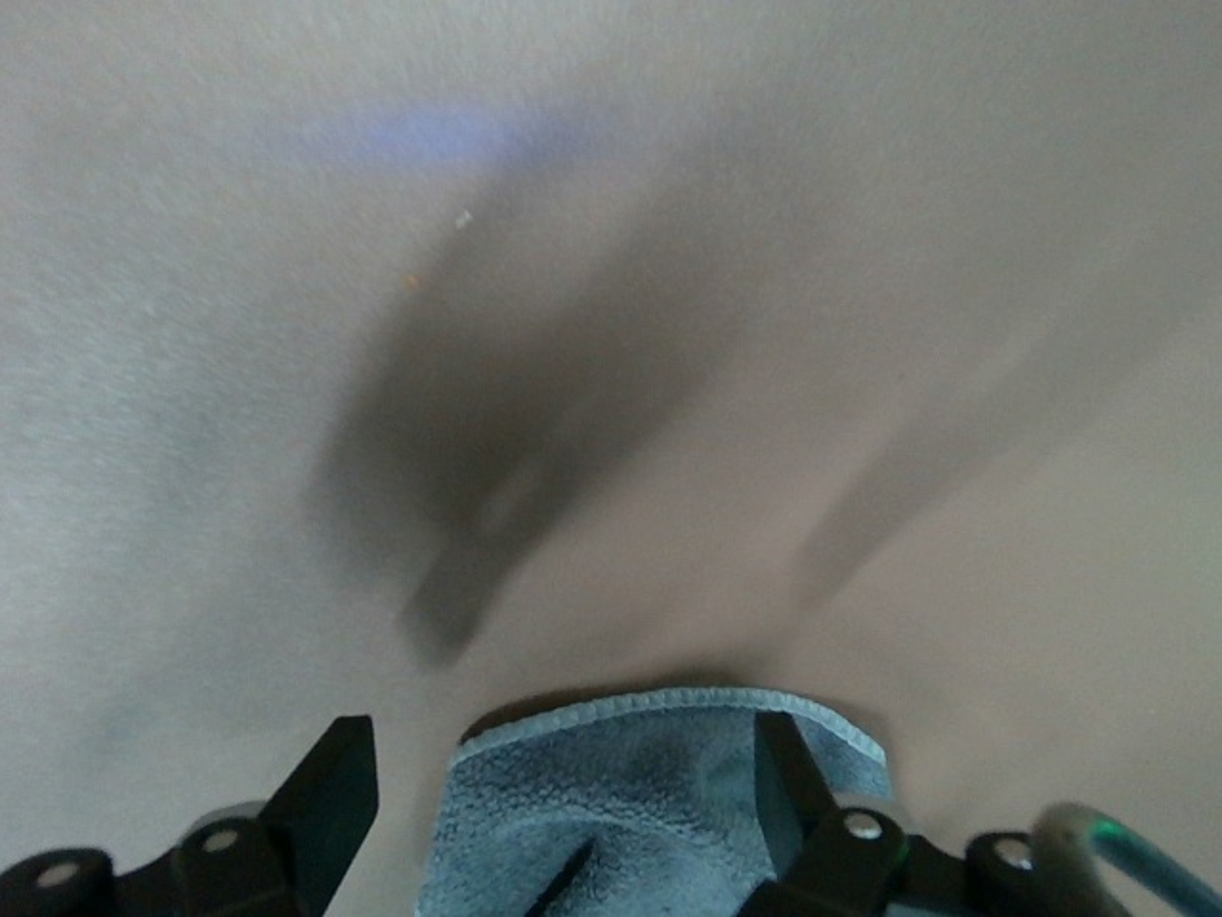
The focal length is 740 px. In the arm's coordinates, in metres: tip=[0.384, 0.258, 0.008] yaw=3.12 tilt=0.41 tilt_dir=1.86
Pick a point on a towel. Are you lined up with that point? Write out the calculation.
Towel: pixel (625, 791)
Where the gripper would land: (561, 679)
Error right in the image ≈ 0.013 m
Error up in the image ≈ -0.023 m
Image right, in the arm's axes = (cos(yaw), sin(yaw)) = (cos(3.12), sin(3.12)) = (-1.000, 0.022)
Image up, in the arm's axes = (-sin(yaw), cos(yaw)) = (-0.022, -1.000)
Move = error right × image right + error up × image up = 0.013 × (-1.000, 0.022) + (-0.023) × (-0.022, -1.000) = (-0.012, 0.023) m
Target = tip + move = (0.384, 0.258) + (-0.012, 0.023) = (0.372, 0.281) m
Distance to move = √((-0.012)² + 0.023²) = 0.026 m
Lined up (within 0.02 m)? 0.026 ≥ 0.02, so no
